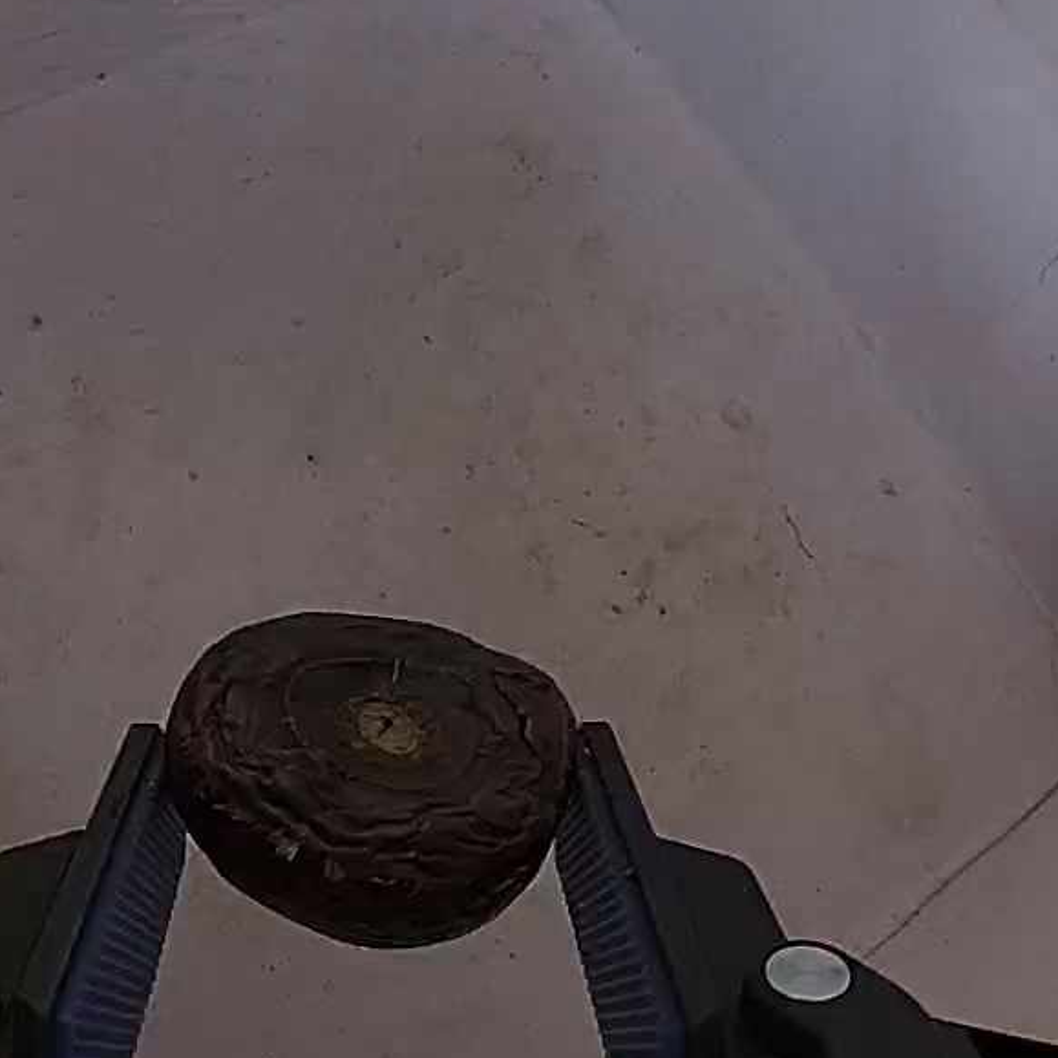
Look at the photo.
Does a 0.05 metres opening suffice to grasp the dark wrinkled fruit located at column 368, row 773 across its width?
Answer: Yes
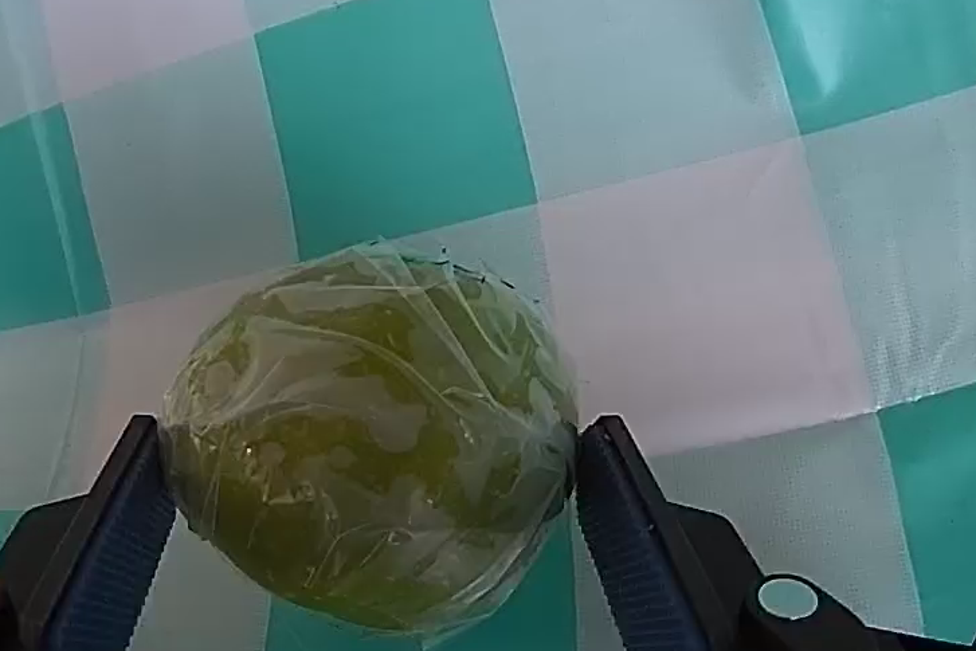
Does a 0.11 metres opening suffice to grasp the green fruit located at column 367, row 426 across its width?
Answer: Yes
